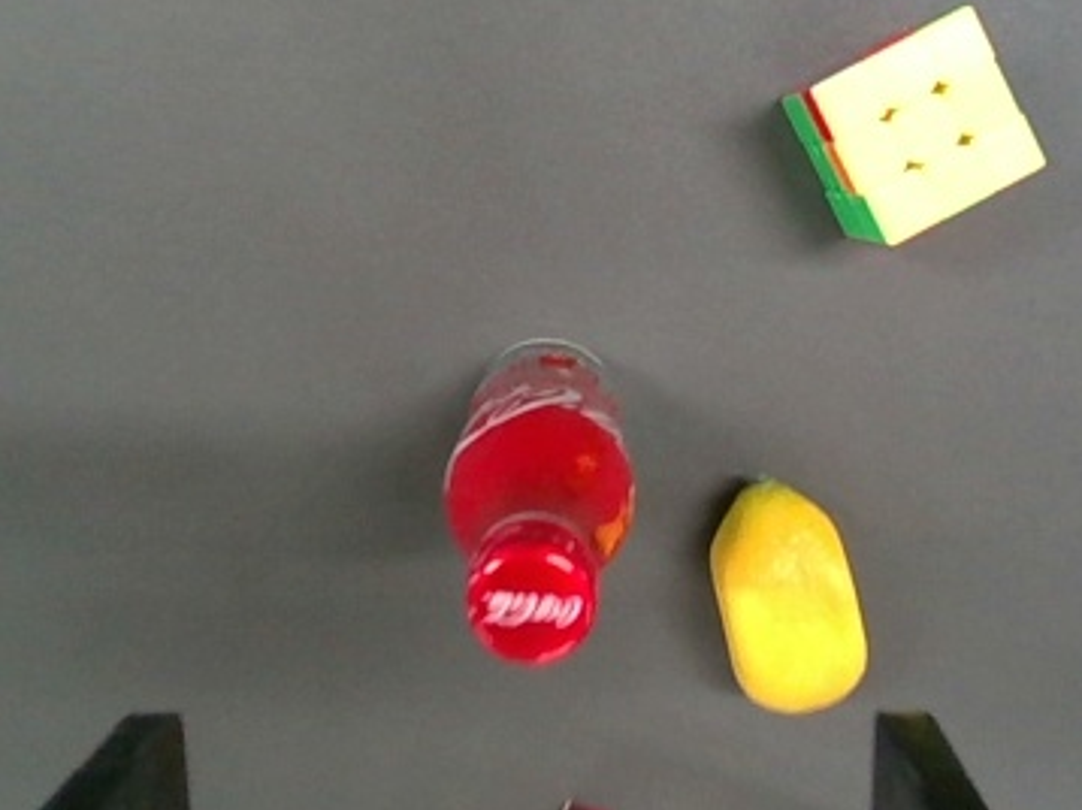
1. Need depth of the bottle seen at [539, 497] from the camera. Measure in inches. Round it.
11in.
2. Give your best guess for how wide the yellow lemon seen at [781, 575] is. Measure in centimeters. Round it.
5cm.
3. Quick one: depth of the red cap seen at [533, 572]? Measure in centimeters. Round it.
25cm.
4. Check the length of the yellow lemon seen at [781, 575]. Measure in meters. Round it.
0.08m.
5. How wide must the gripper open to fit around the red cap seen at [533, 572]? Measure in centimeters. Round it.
3cm.
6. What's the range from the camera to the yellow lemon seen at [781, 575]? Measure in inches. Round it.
16in.
